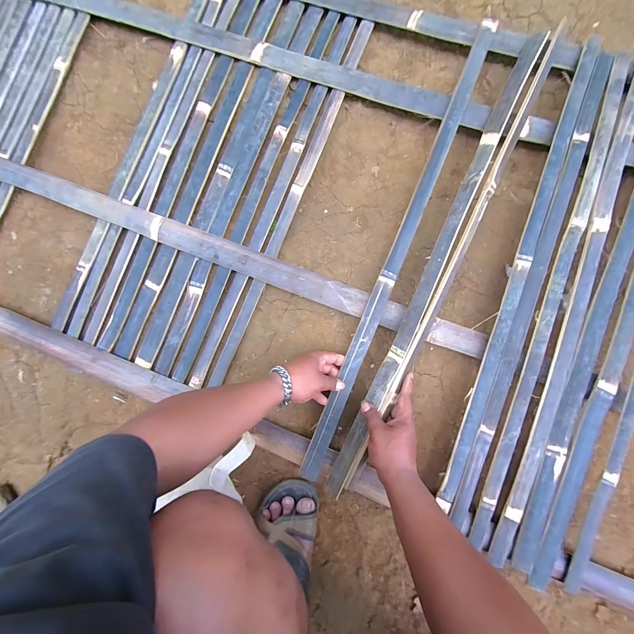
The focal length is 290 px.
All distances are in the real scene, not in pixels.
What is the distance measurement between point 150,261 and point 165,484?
1.471ft

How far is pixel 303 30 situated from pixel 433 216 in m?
0.469

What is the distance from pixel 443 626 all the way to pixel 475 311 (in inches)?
17.12

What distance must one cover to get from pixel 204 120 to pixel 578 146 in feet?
2.277

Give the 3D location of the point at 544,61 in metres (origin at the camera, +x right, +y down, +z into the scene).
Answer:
(0.399, -0.448, 0.515)

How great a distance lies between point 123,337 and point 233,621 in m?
0.530

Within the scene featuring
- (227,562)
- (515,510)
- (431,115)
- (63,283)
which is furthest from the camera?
(63,283)

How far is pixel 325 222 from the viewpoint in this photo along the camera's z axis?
22.79 inches

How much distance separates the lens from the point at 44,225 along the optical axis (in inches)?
24.80

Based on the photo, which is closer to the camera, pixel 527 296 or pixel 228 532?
pixel 228 532

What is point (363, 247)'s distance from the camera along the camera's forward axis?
56.5cm

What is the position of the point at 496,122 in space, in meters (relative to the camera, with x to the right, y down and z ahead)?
(0.314, -0.341, 0.515)

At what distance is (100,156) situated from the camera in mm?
642

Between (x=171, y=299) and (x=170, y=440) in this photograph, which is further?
(x=171, y=299)

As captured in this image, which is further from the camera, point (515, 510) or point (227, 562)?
point (515, 510)

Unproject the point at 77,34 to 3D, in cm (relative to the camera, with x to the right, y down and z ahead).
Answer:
(-52.5, -62.0, 64.4)

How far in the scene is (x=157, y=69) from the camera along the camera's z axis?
629 mm

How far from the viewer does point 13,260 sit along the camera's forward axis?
63.6 cm

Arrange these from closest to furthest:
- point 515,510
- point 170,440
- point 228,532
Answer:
1. point 228,532
2. point 170,440
3. point 515,510

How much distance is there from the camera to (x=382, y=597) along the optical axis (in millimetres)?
507

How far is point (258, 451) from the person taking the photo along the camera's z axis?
0.548 metres

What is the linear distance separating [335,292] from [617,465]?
517mm

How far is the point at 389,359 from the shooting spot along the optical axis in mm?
499
